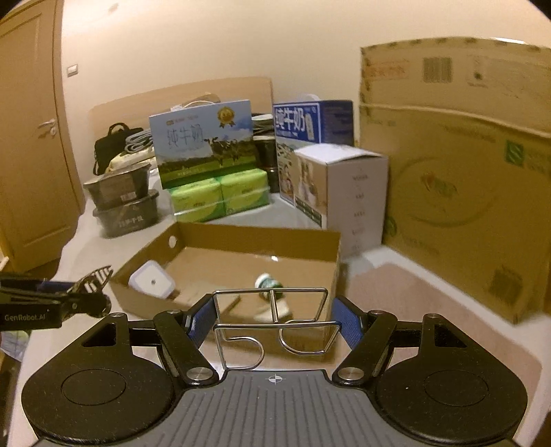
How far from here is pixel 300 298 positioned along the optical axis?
38.4cm

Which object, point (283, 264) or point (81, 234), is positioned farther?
point (81, 234)

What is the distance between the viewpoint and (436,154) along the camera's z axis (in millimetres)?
325

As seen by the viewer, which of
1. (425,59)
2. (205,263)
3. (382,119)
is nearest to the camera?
(425,59)

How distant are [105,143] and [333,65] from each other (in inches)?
57.14

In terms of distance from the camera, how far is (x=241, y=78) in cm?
162.7

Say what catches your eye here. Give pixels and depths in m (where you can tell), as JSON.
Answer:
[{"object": "small green-and-white roll", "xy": [269, 282]}, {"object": "door", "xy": [28, 138]}, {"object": "silver wire rack", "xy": [272, 322]}, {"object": "shallow cardboard tray", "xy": [255, 241], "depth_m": 0.480}]

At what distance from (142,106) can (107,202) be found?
1180mm

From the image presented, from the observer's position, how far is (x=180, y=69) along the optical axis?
4.666ft

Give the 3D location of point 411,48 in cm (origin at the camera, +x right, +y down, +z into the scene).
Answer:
(22.4, -31.1, 29.1)

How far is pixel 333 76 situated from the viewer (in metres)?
1.216

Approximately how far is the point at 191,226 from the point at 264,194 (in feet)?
0.843

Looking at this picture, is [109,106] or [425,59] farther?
[109,106]

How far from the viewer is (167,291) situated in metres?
0.385

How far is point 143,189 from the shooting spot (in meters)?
0.648

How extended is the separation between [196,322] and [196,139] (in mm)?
617

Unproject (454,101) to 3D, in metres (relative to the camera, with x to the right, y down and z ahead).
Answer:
(0.256, -0.195, 0.262)

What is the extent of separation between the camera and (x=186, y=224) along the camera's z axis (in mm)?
511
